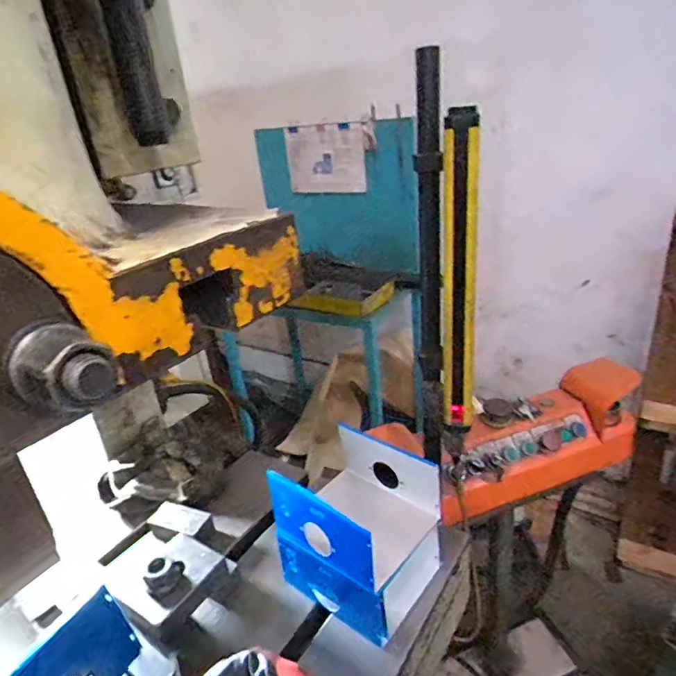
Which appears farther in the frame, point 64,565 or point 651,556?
point 651,556

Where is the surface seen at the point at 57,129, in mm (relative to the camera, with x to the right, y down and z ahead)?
(-150, -111, 264)

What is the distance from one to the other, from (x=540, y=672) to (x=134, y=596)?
125.1cm

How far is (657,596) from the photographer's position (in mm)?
1553

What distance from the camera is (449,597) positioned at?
599 millimetres

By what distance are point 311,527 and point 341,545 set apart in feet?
0.135

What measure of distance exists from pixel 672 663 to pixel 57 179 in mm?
1718

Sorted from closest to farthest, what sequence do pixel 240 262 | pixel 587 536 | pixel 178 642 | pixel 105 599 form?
pixel 240 262, pixel 105 599, pixel 178 642, pixel 587 536

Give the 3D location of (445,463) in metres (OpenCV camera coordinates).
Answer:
(0.202, 0.236, 0.925)

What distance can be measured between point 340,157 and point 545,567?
4.995 feet

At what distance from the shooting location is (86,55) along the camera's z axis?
43.0cm

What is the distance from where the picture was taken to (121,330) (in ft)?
0.811

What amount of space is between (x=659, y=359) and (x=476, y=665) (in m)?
1.191

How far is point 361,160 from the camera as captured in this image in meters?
1.544

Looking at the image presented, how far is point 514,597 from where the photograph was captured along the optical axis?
144.4cm

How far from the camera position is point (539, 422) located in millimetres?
993

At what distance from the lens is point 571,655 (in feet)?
4.433

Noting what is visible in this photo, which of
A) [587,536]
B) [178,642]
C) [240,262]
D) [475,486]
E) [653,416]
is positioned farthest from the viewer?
[587,536]

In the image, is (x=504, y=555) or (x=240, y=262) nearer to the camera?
(x=240, y=262)

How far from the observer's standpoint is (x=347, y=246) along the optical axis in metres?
1.785

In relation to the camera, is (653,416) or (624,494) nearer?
(653,416)

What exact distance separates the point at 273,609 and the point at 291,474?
0.241 m

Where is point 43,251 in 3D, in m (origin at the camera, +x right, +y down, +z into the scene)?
(-0.126, -0.037, 0.212)
